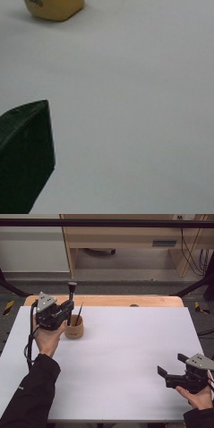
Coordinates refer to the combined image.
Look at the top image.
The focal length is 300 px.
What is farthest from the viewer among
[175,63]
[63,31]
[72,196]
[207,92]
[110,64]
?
[63,31]

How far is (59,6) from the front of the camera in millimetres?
413

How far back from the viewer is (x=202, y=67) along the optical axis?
0.986ft

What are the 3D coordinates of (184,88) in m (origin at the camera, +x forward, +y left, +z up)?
(0.285, -0.075, 0.018)

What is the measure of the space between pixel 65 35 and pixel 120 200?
250 millimetres

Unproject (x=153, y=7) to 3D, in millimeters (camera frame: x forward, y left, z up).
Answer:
(413, -65, 139)

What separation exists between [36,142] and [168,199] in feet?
0.48

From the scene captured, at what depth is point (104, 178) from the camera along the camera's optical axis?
234 mm

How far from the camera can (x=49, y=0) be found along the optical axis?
0.41 meters

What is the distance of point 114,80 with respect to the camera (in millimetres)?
316

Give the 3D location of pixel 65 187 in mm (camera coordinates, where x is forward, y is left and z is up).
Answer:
(237, 29, -59)

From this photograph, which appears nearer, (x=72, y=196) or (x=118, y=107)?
(x=72, y=196)

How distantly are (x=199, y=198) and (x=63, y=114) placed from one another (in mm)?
148

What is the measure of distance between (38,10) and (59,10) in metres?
0.03

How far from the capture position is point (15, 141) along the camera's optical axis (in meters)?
0.08

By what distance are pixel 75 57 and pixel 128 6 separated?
0.423 ft

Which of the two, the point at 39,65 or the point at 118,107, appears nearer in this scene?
the point at 118,107

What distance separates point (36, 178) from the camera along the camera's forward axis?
0.09 m

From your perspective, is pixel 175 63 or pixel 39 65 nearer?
pixel 175 63

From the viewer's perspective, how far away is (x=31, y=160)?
0.08 meters

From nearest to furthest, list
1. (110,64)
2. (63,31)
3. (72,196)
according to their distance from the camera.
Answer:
(72,196) < (110,64) < (63,31)

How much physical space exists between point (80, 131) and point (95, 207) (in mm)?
76

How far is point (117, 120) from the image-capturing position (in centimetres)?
27.4
